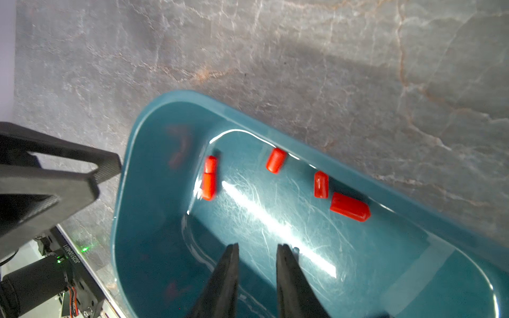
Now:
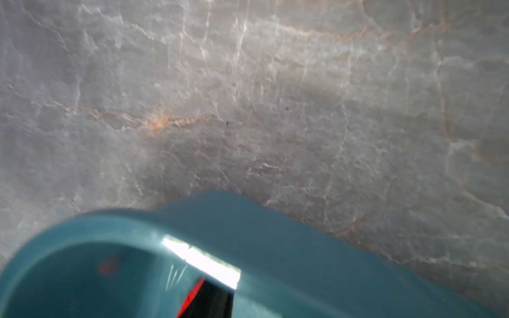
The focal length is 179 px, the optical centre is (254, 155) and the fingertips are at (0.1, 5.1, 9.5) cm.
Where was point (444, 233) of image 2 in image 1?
[392, 157]
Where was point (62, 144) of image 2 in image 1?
[146, 91]
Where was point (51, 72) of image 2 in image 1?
[142, 43]
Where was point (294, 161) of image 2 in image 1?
[287, 101]
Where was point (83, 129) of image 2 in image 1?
[159, 81]
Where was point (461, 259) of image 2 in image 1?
[403, 177]
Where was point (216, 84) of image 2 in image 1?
[240, 47]
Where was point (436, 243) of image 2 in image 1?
[385, 164]
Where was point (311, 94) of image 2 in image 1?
[303, 52]
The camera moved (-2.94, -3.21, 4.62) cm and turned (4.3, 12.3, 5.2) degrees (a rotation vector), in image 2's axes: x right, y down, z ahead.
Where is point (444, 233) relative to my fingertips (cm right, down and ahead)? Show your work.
Match in image 1: (392, 157)
Lens distortion: small
Without the rotation = (392, 157) rotated by (-4.3, -12.3, -5.2) degrees = (339, 160)
Shift in x = 339 − 444 = -105 px
Pixels from centre = 339 − 254 = 85 px
Depth = (focal length × move right − pixels from centre × move ahead) ÷ shift = (179 × (-2.94) − 85 × 4.62) ÷ (-105) = (-526.26 − 392.7) ÷ (-105) = -918.96 ÷ (-105) = 8.8 cm
Right of the camera ≈ 9.4 cm
Down from the camera ≈ 3.6 cm
Offset = (right, down, depth) − fingertips = (9.4, 3.6, 8.8) − (0.1, 5.1, 9.5) = (9.3, -1.5, -0.7) cm
Between the fingers? no
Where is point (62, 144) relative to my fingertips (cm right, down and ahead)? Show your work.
Match in image 1: (146, 91)
Lens distortion: small, but non-square pixels can throw off triangulation
Depth by eye ≈ 12.3 cm
Right of the camera = (x − centre x) × depth ÷ focal length = (62 − 254) × 12.3 ÷ 179 = -13.2 cm
Down from the camera = (y − centre y) × depth ÷ focal length = (144 − 155) × 12.3 ÷ 179 = -0.8 cm
Offset = (right, down, depth) − fingertips = (-13.2, -0.8, 12.3) − (0.1, 5.1, 9.5) = (-13.3, -5.9, 2.8) cm
Between the fingers? no
